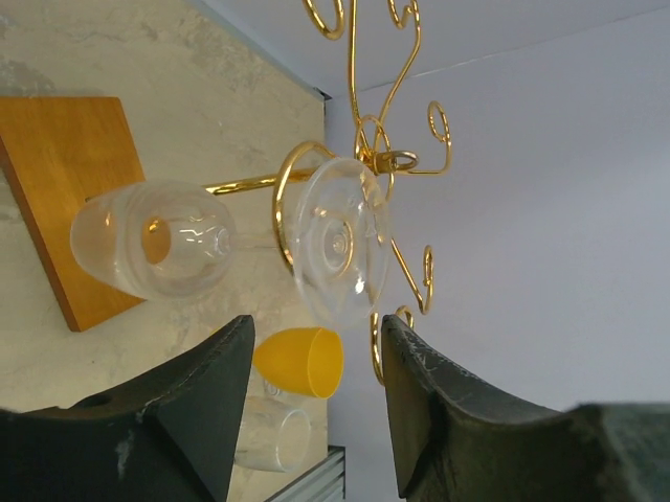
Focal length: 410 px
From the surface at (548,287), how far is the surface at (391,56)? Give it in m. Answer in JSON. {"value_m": 0.492}
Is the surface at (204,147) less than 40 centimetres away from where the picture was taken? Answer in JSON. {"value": false}
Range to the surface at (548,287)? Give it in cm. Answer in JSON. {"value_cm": 67.3}
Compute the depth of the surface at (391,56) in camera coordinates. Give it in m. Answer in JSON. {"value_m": 0.742}
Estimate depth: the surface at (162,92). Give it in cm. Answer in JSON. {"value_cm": 49.7}
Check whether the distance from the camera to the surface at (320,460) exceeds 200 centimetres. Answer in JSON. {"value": false}
